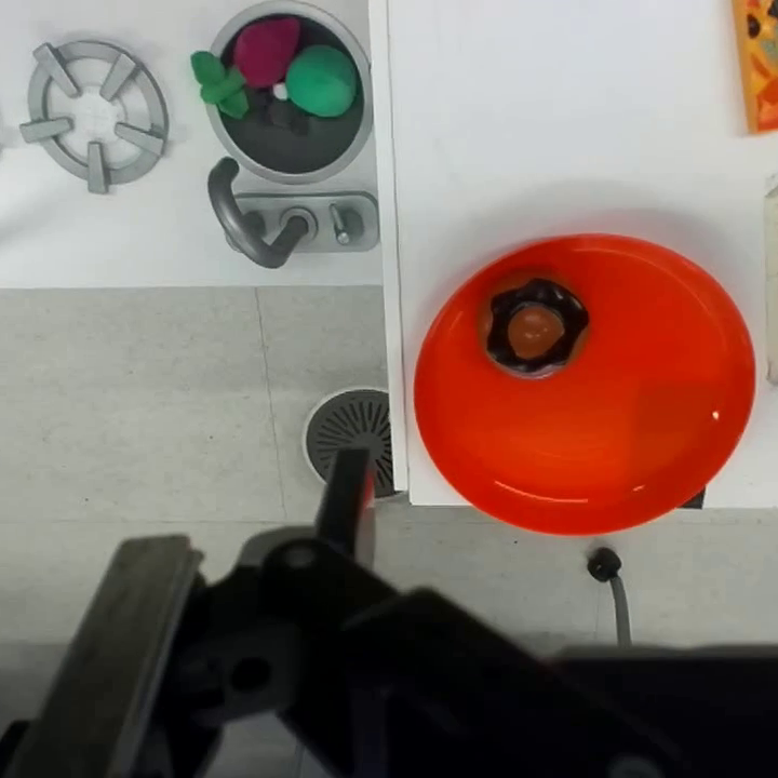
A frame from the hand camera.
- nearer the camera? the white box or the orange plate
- Between the white box and the orange plate, the one closer to the camera is the white box.
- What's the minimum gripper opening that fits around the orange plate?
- For the orange plate, the width is 18.5 centimetres.
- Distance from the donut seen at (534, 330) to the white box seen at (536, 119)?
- From the white box to the donut it is 10.6 centimetres.
